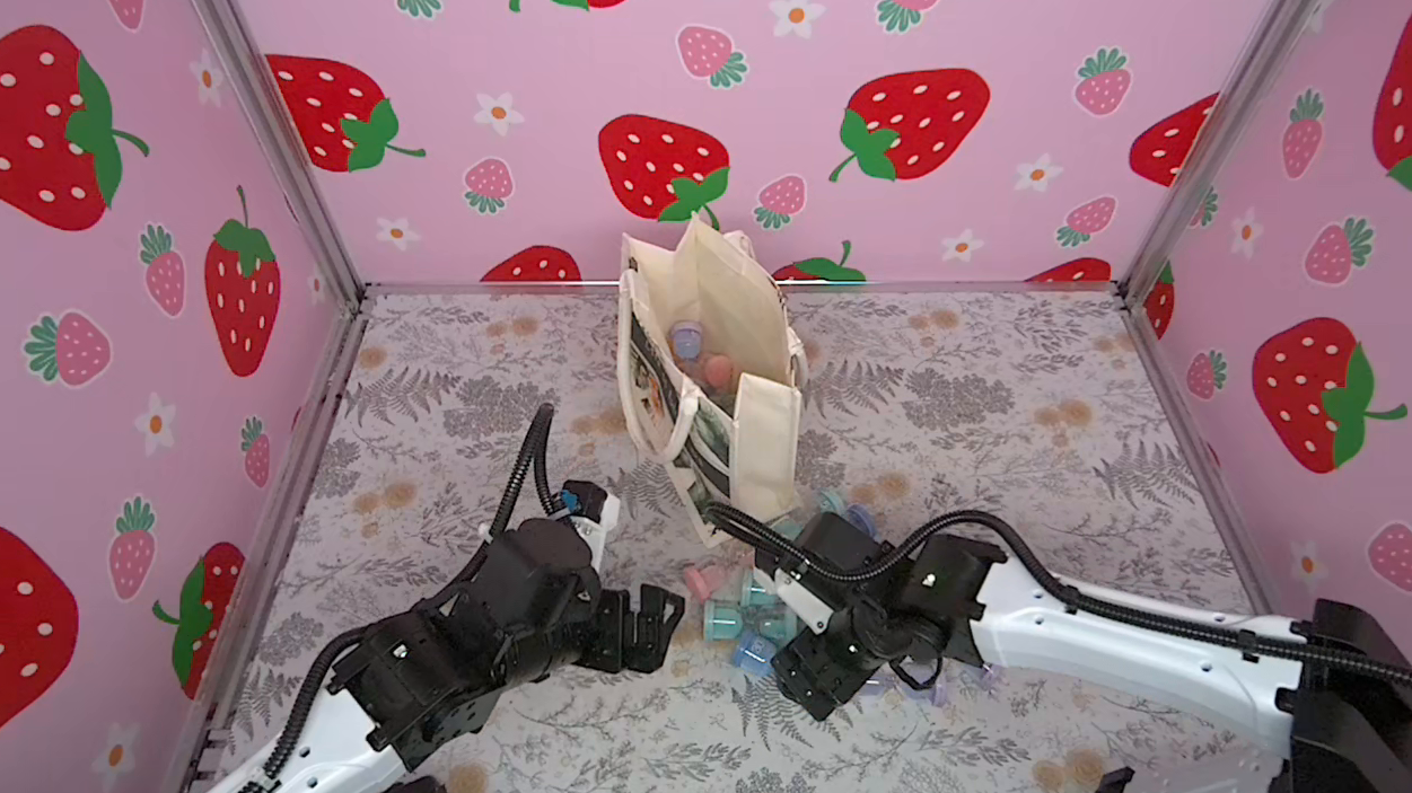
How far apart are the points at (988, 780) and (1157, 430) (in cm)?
52.3
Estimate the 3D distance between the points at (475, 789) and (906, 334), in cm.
78.6
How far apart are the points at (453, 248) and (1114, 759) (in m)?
1.043
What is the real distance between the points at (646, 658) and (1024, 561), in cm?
29.8
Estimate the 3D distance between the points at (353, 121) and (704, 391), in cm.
61.8
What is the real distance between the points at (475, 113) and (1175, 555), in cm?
100.9
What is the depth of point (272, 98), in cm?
100.5
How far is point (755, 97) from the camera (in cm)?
103.5
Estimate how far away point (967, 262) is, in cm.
124.7
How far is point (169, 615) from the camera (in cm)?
85.7
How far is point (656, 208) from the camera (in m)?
1.164
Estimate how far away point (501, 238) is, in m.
1.191
